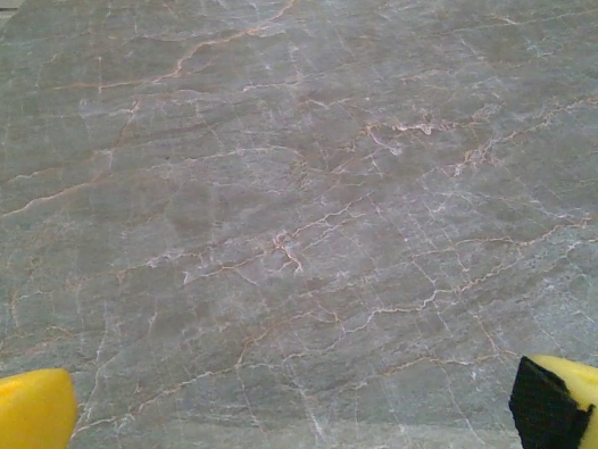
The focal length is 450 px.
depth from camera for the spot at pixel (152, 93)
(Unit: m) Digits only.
0.271
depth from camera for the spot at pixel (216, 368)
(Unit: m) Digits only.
0.167
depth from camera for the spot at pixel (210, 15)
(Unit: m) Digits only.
0.329
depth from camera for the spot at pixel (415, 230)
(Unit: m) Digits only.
0.204
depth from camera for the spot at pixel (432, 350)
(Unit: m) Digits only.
0.170
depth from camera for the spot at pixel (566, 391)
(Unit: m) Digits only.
0.078
